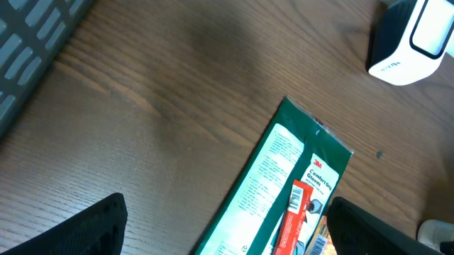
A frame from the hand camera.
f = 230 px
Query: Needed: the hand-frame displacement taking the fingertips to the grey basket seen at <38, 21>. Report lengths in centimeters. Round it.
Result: 13 cm left, 7 cm up, 10 cm forward
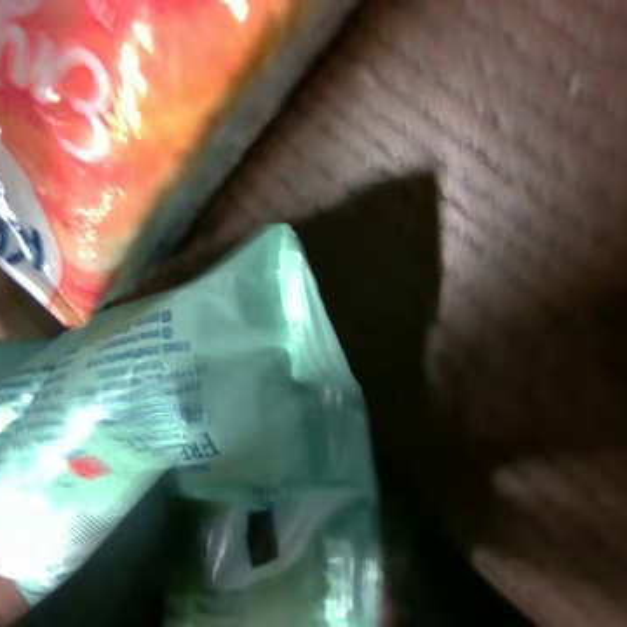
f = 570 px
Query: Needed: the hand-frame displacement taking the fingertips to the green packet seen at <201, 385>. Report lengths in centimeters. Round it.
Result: 1 cm left, 3 cm up, 0 cm back
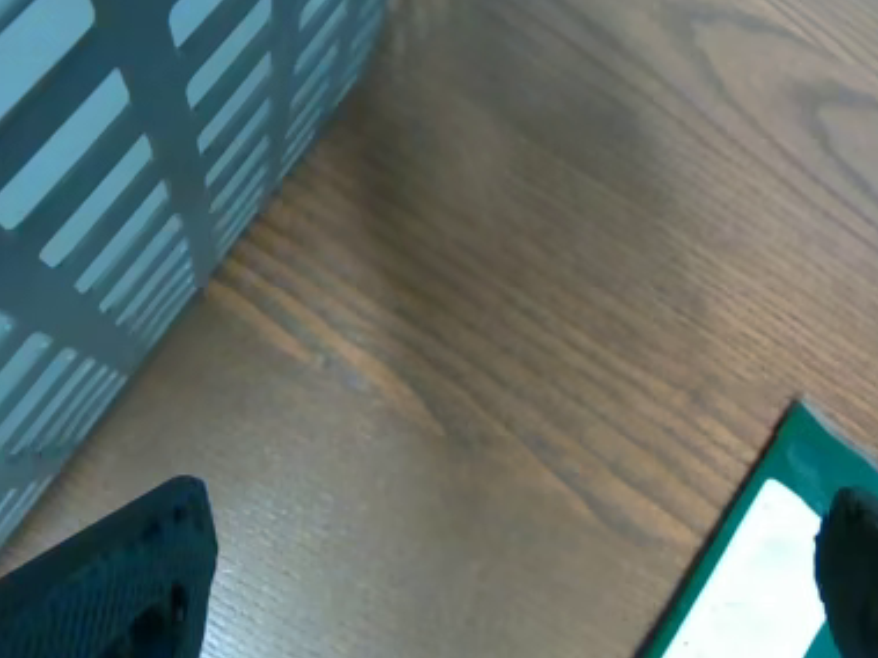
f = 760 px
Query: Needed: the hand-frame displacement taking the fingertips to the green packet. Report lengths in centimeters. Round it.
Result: 10 cm right, 21 cm down, 15 cm forward
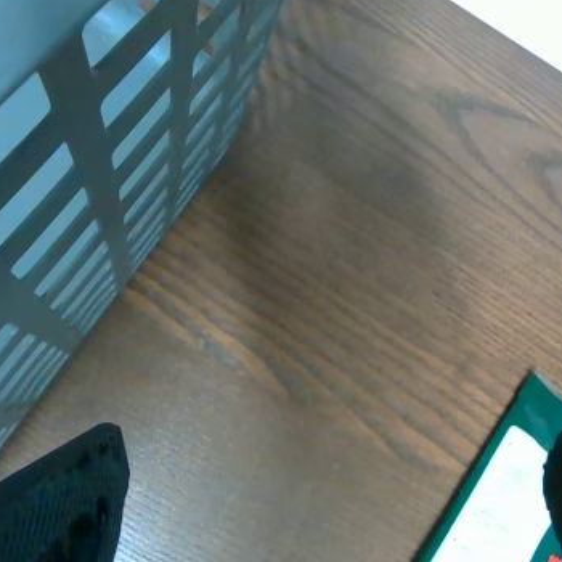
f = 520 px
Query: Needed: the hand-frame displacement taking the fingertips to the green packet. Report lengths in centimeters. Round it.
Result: 10 cm right, 21 cm down, 15 cm forward
